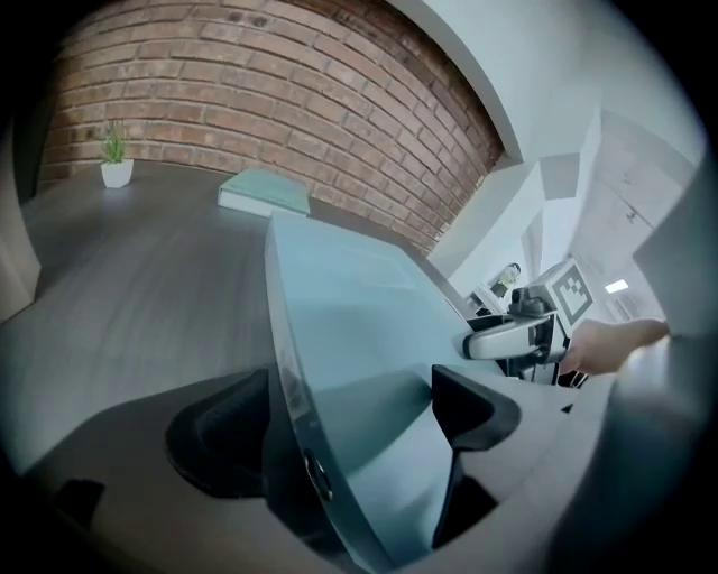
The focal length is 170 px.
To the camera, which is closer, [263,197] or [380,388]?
[380,388]

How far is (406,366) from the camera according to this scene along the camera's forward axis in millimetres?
98

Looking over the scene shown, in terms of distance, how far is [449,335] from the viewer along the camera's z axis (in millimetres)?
134

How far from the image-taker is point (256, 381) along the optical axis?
0.205 feet

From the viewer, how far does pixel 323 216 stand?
1.429 ft

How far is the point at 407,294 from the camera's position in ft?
0.489

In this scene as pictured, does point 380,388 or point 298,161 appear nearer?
point 380,388

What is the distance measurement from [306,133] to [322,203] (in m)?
0.221

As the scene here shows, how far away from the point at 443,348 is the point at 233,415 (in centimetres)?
13.7

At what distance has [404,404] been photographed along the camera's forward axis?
78 mm

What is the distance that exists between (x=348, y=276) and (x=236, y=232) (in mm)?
200

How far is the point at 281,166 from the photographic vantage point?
41.9 cm

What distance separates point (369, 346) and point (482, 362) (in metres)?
0.115

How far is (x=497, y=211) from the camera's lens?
0.631 meters

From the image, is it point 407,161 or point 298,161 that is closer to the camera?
point 298,161

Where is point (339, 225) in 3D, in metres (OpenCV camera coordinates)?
(-0.045, -0.166, 0.442)

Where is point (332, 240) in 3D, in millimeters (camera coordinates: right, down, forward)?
(-22, -43, 153)
